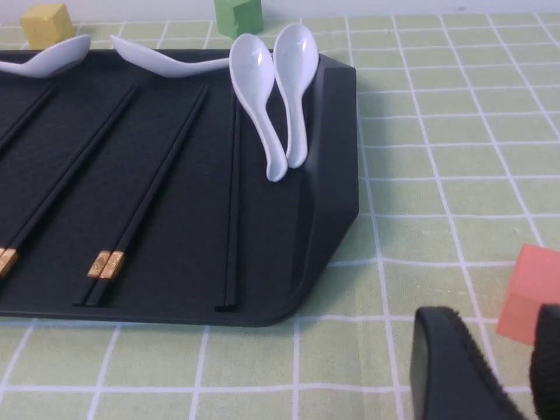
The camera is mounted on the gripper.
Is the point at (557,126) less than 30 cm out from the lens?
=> no
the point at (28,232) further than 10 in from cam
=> yes
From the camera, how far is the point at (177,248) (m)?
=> about 0.330 m
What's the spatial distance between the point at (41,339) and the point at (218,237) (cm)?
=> about 11.5 cm
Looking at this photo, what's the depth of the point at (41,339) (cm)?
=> about 28.9 cm
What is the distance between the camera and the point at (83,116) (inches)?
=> about 18.0 in
